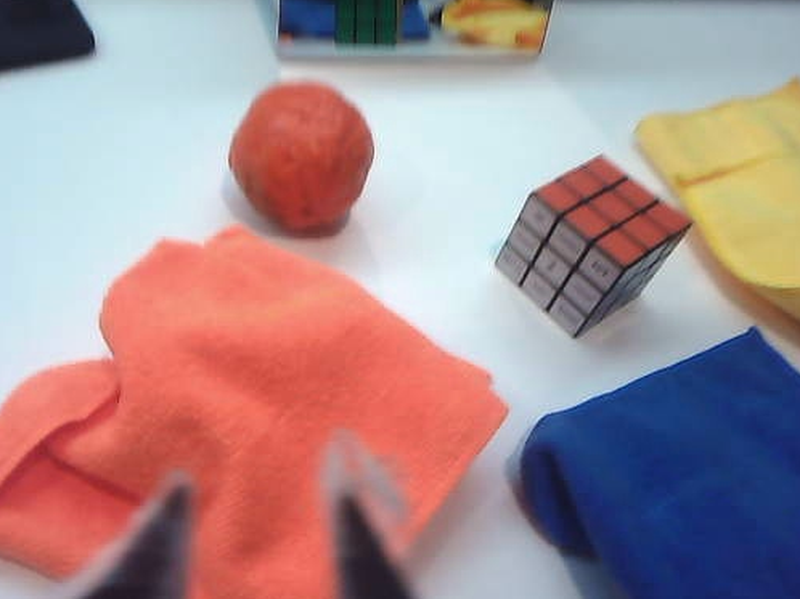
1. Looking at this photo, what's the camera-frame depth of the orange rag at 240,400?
roughly 261mm
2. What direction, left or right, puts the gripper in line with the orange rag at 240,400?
left
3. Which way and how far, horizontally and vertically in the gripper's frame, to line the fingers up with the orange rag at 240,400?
25mm left, 103mm down
